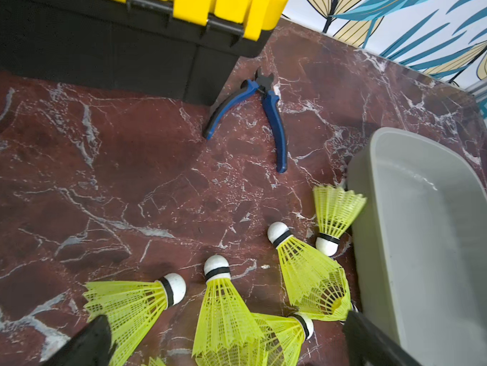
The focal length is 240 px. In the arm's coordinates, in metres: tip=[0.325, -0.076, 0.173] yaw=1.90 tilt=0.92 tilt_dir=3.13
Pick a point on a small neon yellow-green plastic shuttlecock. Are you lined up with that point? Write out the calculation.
Small neon yellow-green plastic shuttlecock: at (287, 332)
Spot straight below the gripper: (167, 305)
Offset right in the image ≈ 0.108 m
Offset up in the image ≈ -0.024 m
Image right, in the arm's axes = (cos(yaw), sin(yaw)) = (cos(1.90), sin(1.90)) = (-0.323, 0.946)
Image up, in the arm's axes = (-sin(yaw), cos(yaw)) = (-0.946, -0.323)
Move = offset right × image right + offset up × image up = 0.108 × (-0.323, 0.946) + (-0.024) × (-0.946, -0.323) = (-0.012, 0.110) m
Target = tip + move = (0.325, -0.076) + (-0.012, 0.110) = (0.313, 0.034) m
Distance to move = √((-0.012)² + 0.110²) = 0.111 m
Lined up (within 0.02 m)? 0.111 ≥ 0.02, so no
